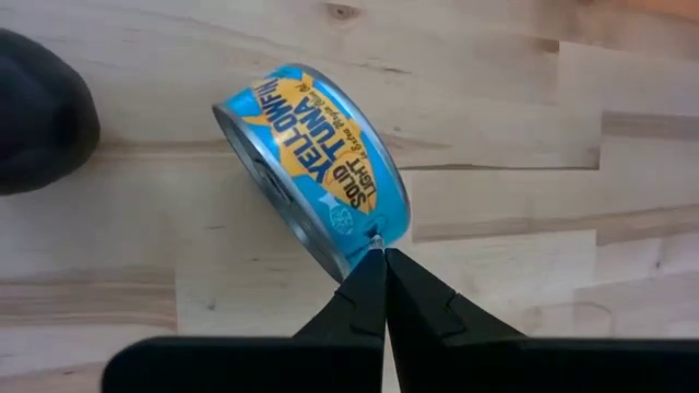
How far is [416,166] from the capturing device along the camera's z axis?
0.686 ft

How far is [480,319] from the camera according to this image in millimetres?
64

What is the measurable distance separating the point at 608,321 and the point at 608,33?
21.8 cm

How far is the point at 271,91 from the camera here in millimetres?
114

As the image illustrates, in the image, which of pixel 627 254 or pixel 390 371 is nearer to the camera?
pixel 390 371

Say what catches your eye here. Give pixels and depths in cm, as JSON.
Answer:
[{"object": "dark round fruit", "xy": [43, 112], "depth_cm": 11.5}, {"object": "blue tuna can", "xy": [315, 164], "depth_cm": 10.5}]

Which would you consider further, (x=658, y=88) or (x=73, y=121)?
(x=658, y=88)

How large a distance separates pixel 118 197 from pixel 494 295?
225 millimetres

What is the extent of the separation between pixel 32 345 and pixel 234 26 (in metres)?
0.171

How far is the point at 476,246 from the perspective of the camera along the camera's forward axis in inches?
8.97

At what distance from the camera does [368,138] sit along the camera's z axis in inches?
4.32

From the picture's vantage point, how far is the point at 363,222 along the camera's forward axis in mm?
113

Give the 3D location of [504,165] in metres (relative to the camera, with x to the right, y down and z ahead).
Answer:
(0.099, -0.022, 0.230)

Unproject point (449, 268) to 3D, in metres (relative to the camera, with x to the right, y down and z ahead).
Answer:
(0.061, 0.043, 0.222)

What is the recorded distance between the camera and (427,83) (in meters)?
0.207

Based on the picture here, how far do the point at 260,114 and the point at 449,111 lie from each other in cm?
13.9

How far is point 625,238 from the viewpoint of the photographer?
0.900 feet

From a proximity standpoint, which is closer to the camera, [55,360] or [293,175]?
[293,175]
